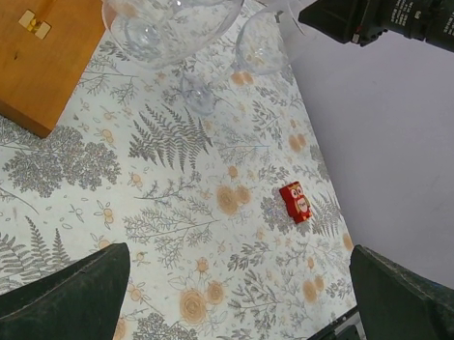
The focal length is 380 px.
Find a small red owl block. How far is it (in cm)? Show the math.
Pixel: (297, 204)
Edge pixels: (287, 185), (304, 220)
Size in the image = sqrt((304 - 287)^2 + (220 - 185)^2) = 39 px
Actual size ≈ 6.8 cm
Distance from the camera = focal length * actual size / size in the image = 380 * 6.8 / 39 = 66.3 cm
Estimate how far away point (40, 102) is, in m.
0.36
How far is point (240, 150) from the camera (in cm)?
62.0
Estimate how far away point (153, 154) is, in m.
0.47
